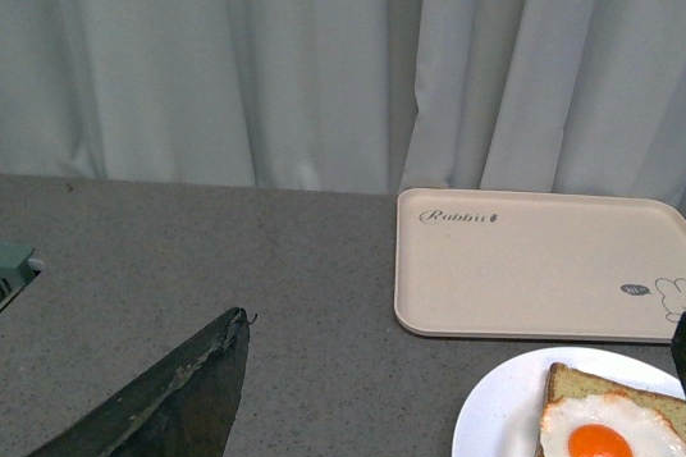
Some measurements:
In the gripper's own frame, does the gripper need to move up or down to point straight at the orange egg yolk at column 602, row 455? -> Shift down.
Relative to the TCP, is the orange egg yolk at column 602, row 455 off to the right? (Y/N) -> Y.
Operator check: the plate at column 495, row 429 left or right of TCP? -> Right!
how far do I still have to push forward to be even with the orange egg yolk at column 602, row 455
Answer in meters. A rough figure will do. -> Something like 0.14 m.
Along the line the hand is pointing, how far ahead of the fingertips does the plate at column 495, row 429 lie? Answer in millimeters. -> 176 mm in the pointing direction.
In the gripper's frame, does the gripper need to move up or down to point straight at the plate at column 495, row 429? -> It's down in the gripper's frame.
